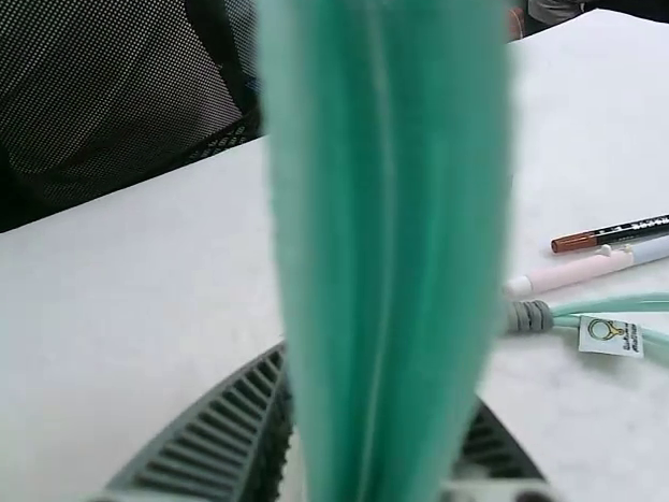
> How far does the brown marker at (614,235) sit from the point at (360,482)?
27.3 centimetres
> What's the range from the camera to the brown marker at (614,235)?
30.2 centimetres
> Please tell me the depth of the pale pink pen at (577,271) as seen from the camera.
28.4 centimetres
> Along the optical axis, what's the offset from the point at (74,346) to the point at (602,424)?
-9.9 centimetres
